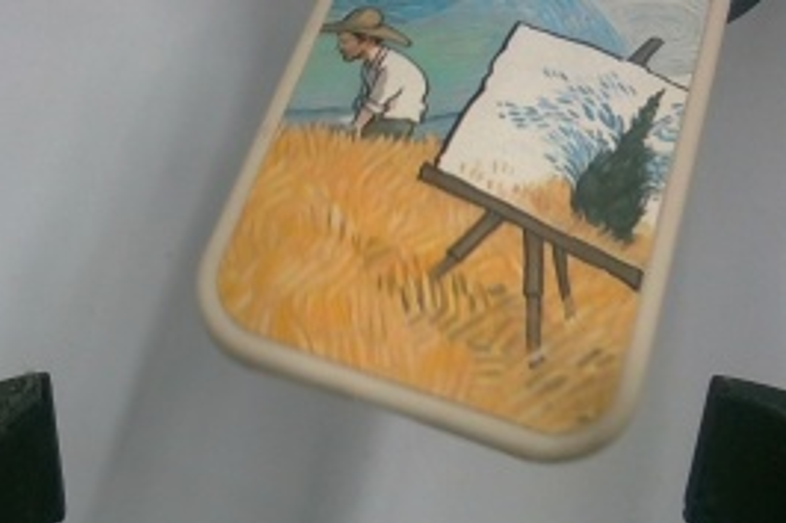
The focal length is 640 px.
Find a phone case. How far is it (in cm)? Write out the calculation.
Position in the image: (435, 270)
Endpoints: (256, 146), (671, 239)
Span in the image = sqrt((671 - 256)^2 + (239 - 146)^2) = 425 px
True span: about 7.8 cm
Distance from the camera = focal length * true span / span in the image = 640 * 7.8 / 425 = 11.7 cm
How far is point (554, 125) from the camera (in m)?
0.120
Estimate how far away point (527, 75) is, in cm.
12.3
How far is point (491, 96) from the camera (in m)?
0.123
